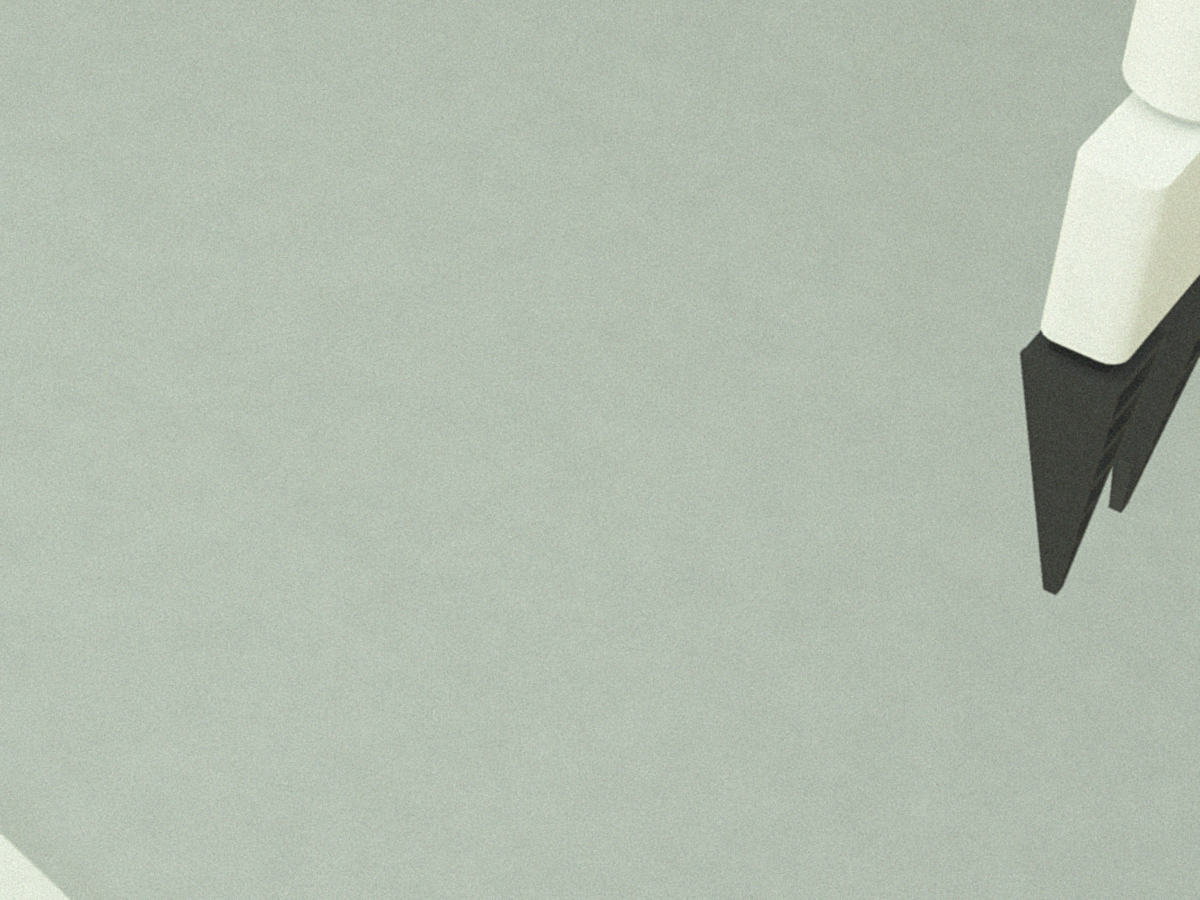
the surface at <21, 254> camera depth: 9.3 ft
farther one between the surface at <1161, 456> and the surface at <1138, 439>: The surface at <1161, 456>
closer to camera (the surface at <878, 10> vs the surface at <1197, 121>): The surface at <1197, 121>
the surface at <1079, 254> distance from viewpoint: 2.6 ft
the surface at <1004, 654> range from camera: 8.7 ft
